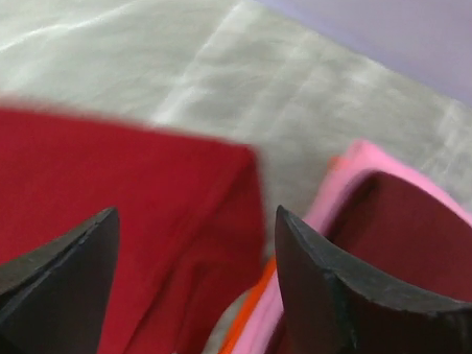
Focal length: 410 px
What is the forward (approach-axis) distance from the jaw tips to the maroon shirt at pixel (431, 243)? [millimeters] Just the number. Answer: 21
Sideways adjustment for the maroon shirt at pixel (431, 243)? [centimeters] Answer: right 11.7
